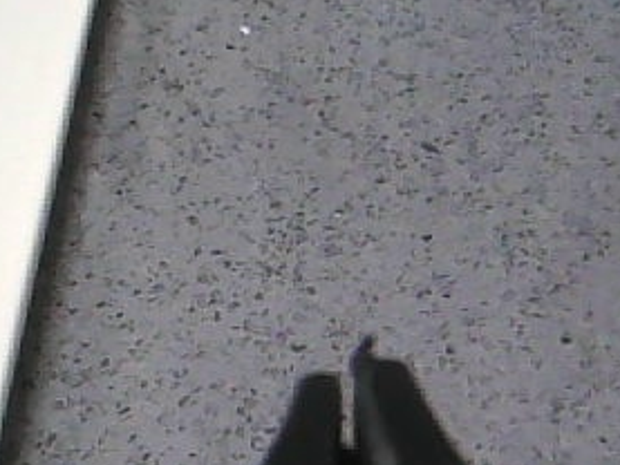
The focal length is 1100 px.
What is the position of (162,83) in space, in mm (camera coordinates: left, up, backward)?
(48, 48, -353)

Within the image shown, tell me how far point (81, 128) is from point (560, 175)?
0.15 metres

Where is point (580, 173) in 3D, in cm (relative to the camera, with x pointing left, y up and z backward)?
(-7.9, 1.7, -32.1)

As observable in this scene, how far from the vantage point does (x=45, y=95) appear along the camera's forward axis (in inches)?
13.80

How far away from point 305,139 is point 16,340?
104 mm

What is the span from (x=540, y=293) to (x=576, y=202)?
0.110 ft

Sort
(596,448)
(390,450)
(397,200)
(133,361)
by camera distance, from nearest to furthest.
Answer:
(390,450)
(596,448)
(133,361)
(397,200)

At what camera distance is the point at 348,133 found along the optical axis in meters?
0.34

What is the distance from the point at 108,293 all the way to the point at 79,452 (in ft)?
0.15

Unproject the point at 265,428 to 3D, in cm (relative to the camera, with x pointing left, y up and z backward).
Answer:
(1.1, -4.9, -28.0)

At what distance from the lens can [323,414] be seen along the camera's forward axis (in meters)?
0.10

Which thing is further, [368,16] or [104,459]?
[368,16]

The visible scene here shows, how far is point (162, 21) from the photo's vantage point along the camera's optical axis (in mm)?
370

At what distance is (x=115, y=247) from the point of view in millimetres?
316

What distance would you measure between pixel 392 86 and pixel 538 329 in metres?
0.10

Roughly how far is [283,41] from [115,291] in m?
0.11

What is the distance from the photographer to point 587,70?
1.133ft

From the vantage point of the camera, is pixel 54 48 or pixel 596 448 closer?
pixel 596 448

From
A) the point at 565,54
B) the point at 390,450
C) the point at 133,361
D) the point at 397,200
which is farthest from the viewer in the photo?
the point at 565,54

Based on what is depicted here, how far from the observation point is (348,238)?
0.31 m

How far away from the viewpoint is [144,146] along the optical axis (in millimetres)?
338

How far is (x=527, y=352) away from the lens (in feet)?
0.94

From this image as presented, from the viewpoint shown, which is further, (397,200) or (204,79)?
(204,79)
